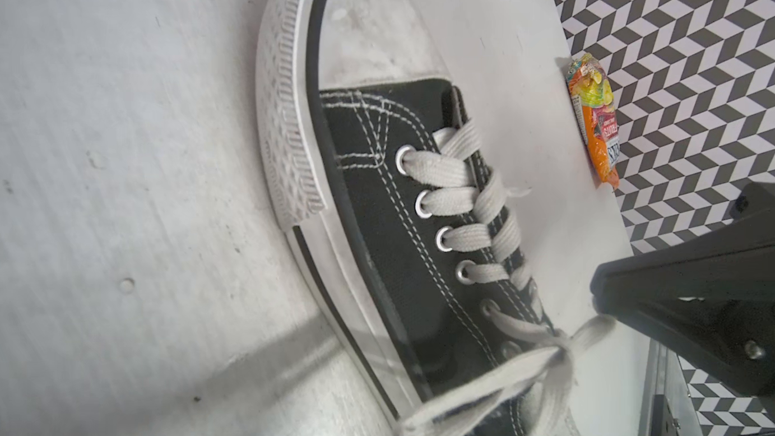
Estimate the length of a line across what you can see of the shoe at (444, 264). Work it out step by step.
True span ≈ 8.0 cm
Endpoints: (335, 327), (516, 223)
Span in the image = √((516 − 335)² + (327 − 223)²) = 209 px
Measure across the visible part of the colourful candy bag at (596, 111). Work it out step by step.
True span ≈ 16.4 cm
Endpoints: (580, 58), (619, 183)
Span in the image = √((619 − 580)² + (183 − 58)²) = 131 px
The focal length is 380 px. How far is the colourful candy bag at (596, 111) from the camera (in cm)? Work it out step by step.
Depth = focal length × true span / span in the image = 380 × 16.4 / 131 = 47.6 cm
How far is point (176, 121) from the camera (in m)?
0.112
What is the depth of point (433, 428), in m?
0.122
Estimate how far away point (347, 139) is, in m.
0.119
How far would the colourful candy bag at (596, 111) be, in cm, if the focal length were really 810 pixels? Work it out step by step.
Depth = focal length × true span / span in the image = 810 × 16.4 / 131 = 101.4 cm
